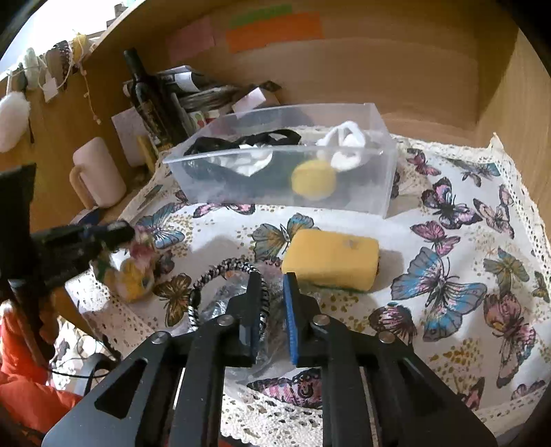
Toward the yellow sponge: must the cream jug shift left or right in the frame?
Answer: right
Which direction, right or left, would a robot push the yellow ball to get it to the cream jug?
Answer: left
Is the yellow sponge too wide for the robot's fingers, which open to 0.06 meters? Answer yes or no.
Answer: no
